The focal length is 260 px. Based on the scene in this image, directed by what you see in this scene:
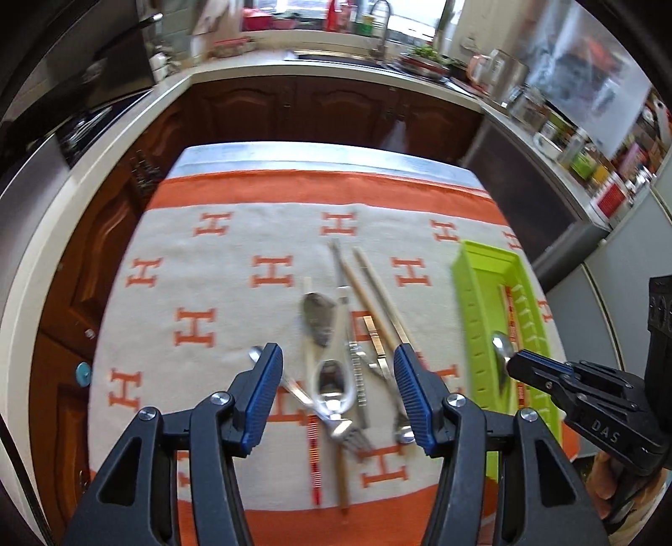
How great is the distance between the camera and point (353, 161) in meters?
0.46

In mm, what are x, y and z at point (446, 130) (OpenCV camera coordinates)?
(456, -632, 851)

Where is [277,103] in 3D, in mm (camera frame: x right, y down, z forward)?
(-191, -607, 697)

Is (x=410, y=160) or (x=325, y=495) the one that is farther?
(x=410, y=160)

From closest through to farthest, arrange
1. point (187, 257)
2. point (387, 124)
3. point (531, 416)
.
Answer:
point (531, 416), point (187, 257), point (387, 124)

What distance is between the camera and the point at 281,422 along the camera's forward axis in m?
0.21

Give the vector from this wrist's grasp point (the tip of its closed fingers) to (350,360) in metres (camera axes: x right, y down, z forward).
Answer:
(0.015, 0.039, 0.117)

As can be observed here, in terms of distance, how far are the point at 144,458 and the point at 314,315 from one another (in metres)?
0.21

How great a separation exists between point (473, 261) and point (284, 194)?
300mm

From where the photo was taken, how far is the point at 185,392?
0.21 m

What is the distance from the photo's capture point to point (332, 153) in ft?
1.52

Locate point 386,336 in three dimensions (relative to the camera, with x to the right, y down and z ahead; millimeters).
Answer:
(55, 55, 272)

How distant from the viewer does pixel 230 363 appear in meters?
0.23

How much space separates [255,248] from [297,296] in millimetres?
86

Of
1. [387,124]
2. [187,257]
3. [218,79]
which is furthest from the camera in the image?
[387,124]

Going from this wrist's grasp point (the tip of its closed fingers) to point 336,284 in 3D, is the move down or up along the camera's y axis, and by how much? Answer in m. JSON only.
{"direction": "up", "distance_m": 0.035}

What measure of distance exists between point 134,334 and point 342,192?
355 millimetres

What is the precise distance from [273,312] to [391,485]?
0.22 meters

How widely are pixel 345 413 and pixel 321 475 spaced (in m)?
0.07

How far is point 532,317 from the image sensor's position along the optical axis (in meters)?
0.28

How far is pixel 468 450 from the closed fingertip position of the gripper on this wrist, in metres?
0.09

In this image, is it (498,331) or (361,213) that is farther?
(361,213)

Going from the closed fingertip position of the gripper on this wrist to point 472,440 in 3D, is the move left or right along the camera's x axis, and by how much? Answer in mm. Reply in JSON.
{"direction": "right", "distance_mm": 40}

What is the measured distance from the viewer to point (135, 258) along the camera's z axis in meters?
0.28

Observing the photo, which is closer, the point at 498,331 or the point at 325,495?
the point at 325,495

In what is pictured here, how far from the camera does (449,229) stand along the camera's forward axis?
0.39 m

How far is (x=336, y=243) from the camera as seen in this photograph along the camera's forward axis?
0.33 meters
